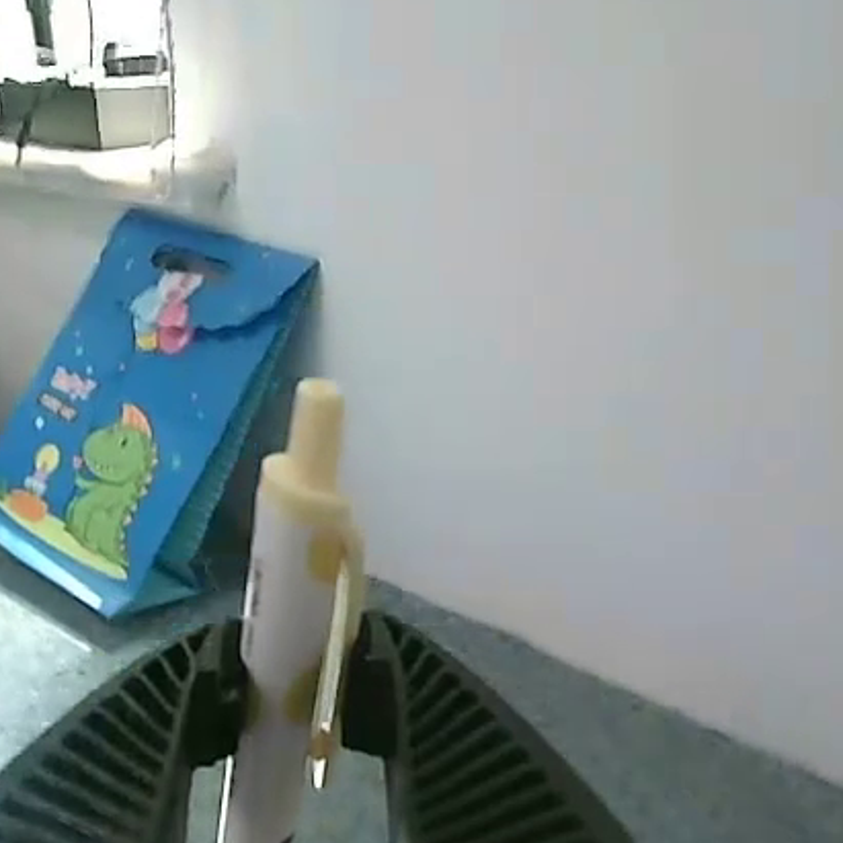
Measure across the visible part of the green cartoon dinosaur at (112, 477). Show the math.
Real size: about 9.8 cm
Edge pixels: (93, 550), (132, 405)
Size in pixels = sqrt((132 - 93)^2 + (550 - 405)^2) = 150 px
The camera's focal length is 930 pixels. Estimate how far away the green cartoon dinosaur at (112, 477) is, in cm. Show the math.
Distance = focal length * real size / size in pixels = 930 * 9.8 / 150 = 60.8 cm
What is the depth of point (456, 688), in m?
0.11
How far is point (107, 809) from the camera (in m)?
0.09
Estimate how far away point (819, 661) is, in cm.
46.7
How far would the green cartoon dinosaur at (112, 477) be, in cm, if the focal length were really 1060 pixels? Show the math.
Distance = focal length * real size / size in pixels = 1060 * 9.8 / 150 = 69.3 cm
